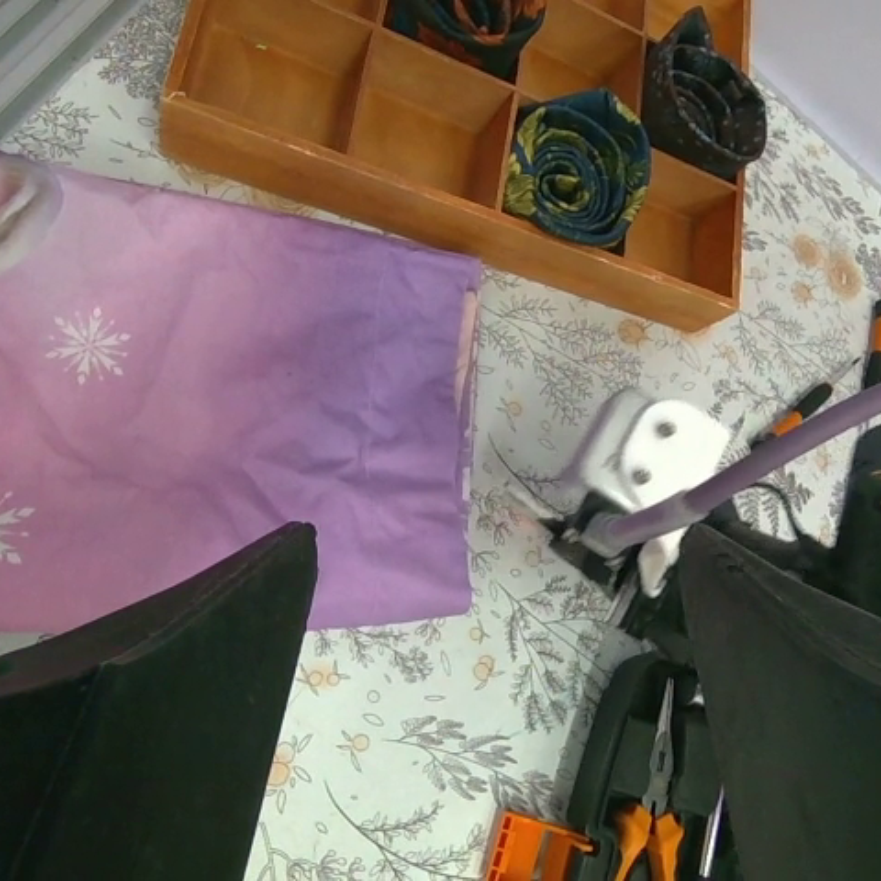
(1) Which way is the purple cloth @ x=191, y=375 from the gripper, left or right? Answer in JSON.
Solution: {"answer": "left"}
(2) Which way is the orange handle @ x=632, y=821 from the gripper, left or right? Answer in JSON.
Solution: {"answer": "right"}
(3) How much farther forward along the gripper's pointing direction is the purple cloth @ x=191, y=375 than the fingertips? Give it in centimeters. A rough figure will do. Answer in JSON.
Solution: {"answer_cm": 16}
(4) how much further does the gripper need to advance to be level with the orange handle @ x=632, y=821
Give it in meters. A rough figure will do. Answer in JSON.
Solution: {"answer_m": 0.01}
